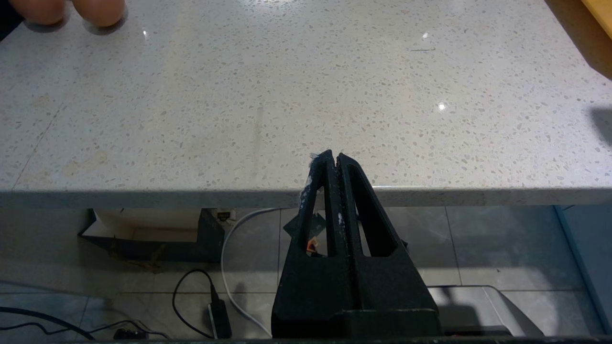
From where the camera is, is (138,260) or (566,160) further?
(138,260)

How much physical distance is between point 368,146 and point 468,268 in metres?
0.97

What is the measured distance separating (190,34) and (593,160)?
0.39m

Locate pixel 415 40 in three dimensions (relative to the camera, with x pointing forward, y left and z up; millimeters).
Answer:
(321, -113, 141)

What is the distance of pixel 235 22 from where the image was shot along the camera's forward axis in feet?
1.08

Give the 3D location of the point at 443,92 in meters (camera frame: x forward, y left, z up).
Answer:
(0.289, -0.128, 0.079)

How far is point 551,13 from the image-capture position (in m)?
0.34

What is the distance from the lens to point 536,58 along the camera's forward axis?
1.022 ft

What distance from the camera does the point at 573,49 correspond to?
1.043ft

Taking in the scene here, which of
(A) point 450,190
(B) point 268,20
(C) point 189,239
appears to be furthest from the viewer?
(C) point 189,239

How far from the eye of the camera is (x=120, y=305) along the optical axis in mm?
981

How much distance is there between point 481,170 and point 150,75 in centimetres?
30.8

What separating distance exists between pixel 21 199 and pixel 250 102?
7.89 inches

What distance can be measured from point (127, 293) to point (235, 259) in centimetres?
35.6

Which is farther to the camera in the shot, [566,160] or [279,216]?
[279,216]

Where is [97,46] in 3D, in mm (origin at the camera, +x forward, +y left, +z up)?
(310, 210, 131)

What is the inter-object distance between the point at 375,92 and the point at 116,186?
23.3 cm

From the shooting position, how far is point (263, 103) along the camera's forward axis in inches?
11.00

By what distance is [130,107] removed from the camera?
27.7cm

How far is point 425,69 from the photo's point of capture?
302 millimetres

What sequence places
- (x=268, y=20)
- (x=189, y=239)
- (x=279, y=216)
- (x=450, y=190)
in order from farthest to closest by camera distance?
(x=279, y=216), (x=189, y=239), (x=268, y=20), (x=450, y=190)

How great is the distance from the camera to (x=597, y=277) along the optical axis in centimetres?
94.9

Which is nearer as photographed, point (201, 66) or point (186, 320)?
point (201, 66)
